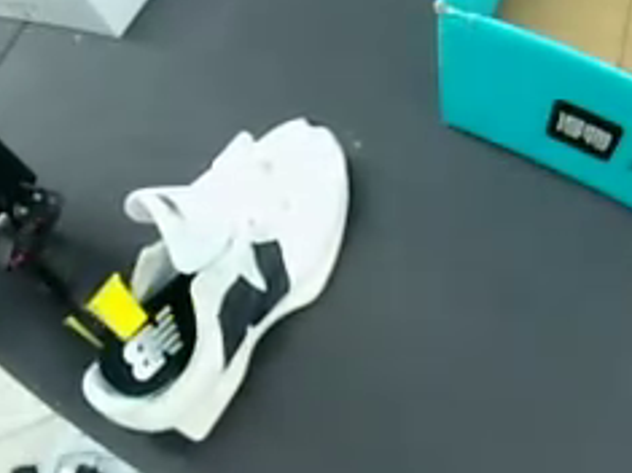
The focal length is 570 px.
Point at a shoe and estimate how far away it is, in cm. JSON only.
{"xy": [235, 248], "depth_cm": 40.6}
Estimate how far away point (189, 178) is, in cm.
54.6
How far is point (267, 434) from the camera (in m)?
0.464
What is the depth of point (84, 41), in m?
0.645
